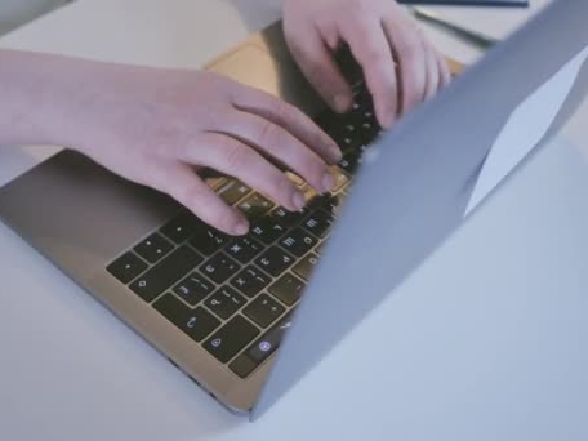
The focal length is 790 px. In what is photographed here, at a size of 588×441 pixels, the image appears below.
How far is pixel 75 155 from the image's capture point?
0.57 meters

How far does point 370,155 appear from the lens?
0.86 feet

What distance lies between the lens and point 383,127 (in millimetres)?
596

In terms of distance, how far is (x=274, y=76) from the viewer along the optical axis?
2.13 ft

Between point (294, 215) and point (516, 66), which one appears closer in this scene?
point (516, 66)

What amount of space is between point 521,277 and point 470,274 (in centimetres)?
3

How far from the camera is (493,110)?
37cm

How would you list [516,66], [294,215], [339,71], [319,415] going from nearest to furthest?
[516,66] < [319,415] < [294,215] < [339,71]

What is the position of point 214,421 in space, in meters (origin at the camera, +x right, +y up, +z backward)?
(-0.04, -0.11, -0.44)

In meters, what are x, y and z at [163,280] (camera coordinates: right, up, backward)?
(-0.08, -0.04, -0.48)

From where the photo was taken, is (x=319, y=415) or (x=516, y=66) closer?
(x=516, y=66)

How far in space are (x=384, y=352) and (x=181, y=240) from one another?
0.15 metres

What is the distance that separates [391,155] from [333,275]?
75 mm

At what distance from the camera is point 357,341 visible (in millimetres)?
482

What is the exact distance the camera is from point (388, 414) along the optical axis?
452 mm

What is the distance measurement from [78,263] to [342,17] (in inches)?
11.9

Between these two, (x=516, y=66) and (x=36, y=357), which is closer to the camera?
(x=516, y=66)

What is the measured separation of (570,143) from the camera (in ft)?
2.06

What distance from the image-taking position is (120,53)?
26.4 inches

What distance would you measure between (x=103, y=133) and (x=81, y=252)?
9 cm

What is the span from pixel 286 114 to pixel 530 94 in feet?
0.58

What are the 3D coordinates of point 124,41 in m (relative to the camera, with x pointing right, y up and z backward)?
(-0.15, 0.15, -0.68)

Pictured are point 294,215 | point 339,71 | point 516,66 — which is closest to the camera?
point 516,66
